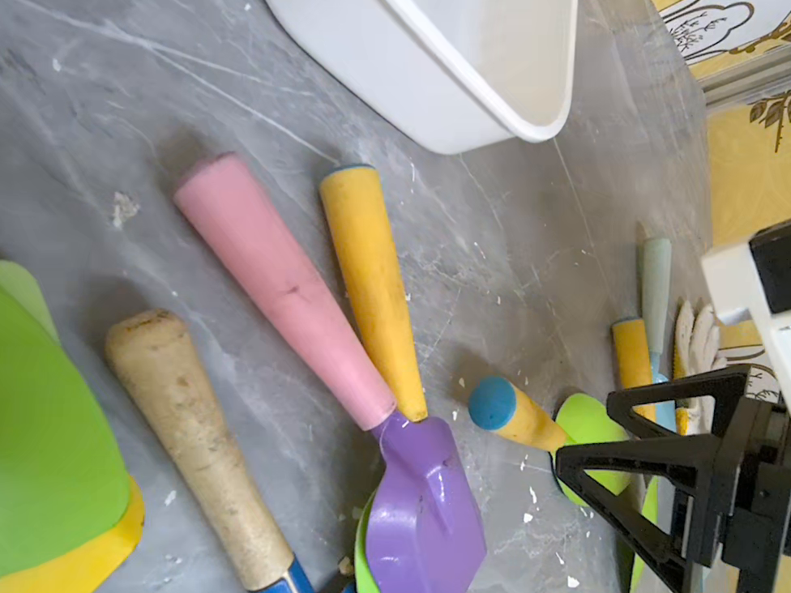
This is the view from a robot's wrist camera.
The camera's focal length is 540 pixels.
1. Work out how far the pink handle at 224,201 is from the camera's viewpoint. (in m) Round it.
It's about 0.17 m away.
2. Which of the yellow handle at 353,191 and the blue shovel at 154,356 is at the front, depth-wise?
It's the blue shovel.
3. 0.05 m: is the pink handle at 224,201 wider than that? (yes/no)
No
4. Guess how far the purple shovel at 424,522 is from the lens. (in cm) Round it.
Somewhere near 22 cm.
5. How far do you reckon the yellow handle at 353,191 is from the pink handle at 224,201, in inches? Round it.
2 in
